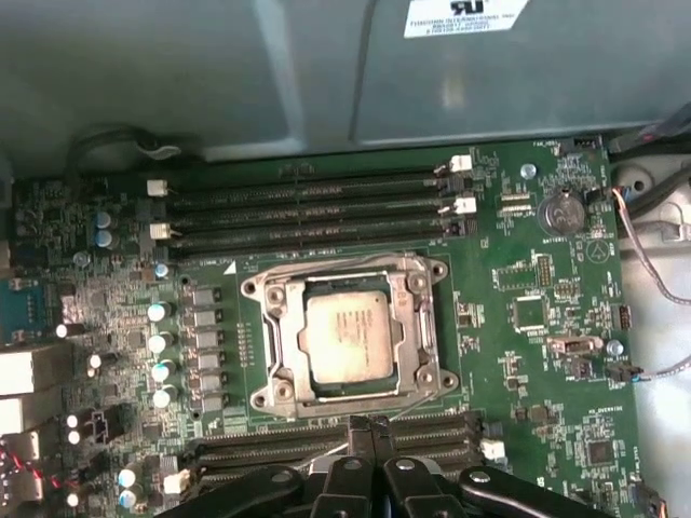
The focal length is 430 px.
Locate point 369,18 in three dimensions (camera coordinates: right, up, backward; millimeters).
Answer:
(6, 63, -109)

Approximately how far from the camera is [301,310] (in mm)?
205

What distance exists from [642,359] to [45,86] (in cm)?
29.7

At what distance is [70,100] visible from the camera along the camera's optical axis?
0.144 meters

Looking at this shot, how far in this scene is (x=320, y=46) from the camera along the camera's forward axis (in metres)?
0.121

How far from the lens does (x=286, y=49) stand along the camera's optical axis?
0.399 feet

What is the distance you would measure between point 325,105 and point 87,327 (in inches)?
6.21

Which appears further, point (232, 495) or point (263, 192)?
point (263, 192)

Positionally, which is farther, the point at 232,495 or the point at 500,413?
the point at 500,413

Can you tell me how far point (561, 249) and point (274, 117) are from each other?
0.156 meters

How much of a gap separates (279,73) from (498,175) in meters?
0.130

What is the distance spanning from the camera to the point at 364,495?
3.64 inches

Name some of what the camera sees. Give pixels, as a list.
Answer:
- locking lever (325, 460)

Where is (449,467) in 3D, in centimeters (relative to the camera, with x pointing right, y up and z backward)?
(5.1, -10.0, -20.7)

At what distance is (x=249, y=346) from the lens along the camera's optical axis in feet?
0.691

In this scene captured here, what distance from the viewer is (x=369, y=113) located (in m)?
0.173

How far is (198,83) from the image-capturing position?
0.469 feet

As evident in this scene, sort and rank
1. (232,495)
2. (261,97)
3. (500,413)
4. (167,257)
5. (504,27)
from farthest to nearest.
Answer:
(500,413), (167,257), (261,97), (504,27), (232,495)
